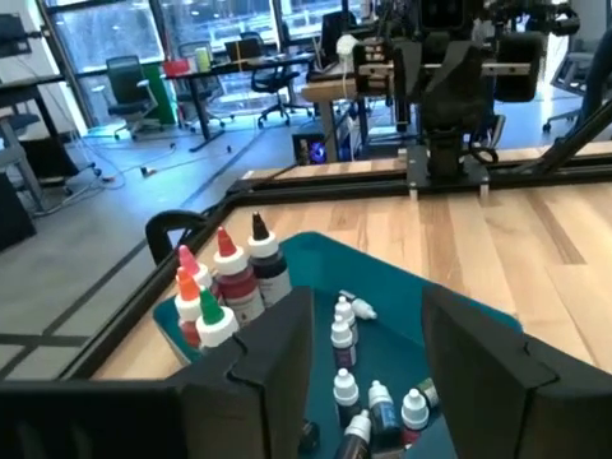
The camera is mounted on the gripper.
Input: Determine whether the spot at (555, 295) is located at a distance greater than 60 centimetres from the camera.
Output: no
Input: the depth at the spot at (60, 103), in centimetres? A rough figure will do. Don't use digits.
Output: four hundred eight centimetres
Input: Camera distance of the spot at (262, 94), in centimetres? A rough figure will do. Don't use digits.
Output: four hundred fifty-five centimetres
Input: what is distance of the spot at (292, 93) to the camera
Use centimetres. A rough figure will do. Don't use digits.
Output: four hundred thirty-eight centimetres
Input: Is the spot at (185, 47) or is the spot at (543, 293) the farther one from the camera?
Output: the spot at (185, 47)
